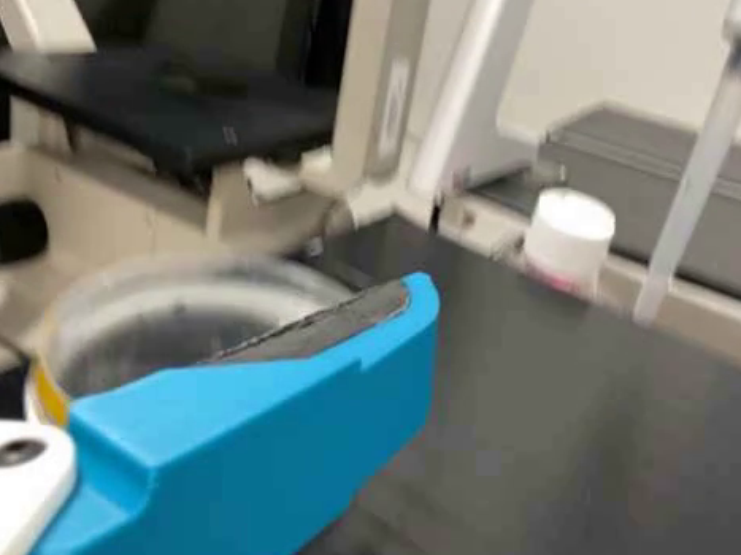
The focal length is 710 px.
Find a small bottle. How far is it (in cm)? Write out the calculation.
Location: (568, 238)
Edges: (527, 228), (606, 252)
Size in the image = √((606 − 527)² + (252 − 228)²) = 83 px
Actual size ≈ 4.0 cm
Distance = focal length × actual size ÷ size in the image = 710 × 4.0 ÷ 83 = 34.2 cm
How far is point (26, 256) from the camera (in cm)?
47.1
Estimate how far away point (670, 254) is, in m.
0.357
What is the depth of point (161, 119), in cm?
40.7
